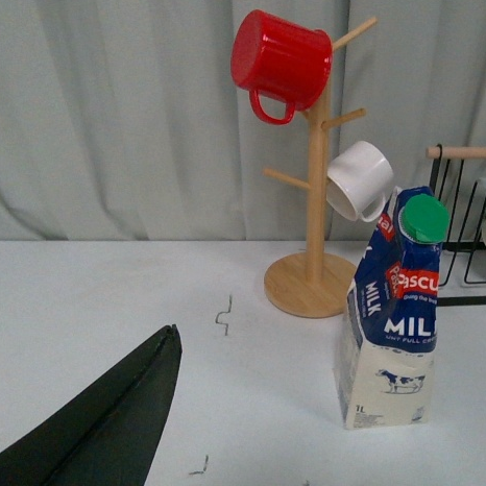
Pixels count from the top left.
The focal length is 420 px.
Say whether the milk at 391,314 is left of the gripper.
nope
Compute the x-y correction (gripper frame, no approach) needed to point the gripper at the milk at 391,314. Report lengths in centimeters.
It's 5.1 cm to the right and 11.8 cm down in the gripper's frame.
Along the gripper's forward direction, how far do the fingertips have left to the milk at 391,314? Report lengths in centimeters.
That'd be 14.7 cm.
